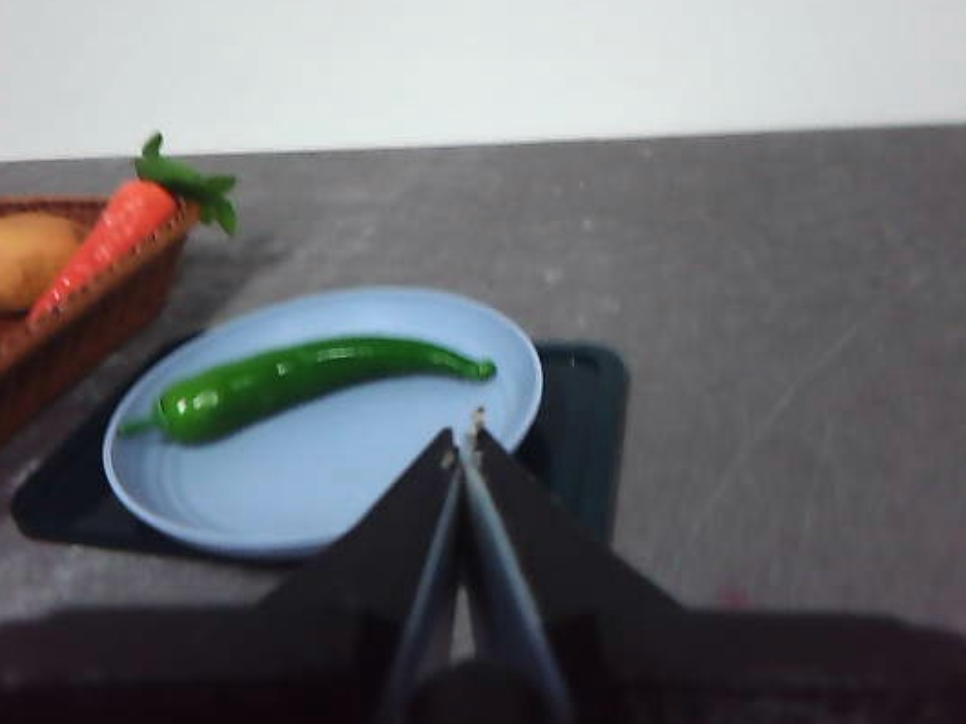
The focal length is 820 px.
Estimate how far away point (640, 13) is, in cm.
69.8
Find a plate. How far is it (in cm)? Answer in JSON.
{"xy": [276, 489], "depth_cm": 36.4}
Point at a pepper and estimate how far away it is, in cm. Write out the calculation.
Position in the image: (203, 407)
Edges: (150, 415), (448, 349)
Apparent span = √((448 − 150)² + (415 − 349)²) = 305 px
Actual span ≈ 14.5 cm
Depth = focal length × actual span / apparent span = 820 × 14.5 / 305 = 39.0 cm
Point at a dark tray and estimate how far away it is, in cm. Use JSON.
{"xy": [66, 504], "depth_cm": 37.4}
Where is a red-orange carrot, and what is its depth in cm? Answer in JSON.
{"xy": [139, 206], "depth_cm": 50.4}
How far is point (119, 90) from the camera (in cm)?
83.2
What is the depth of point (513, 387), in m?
0.395
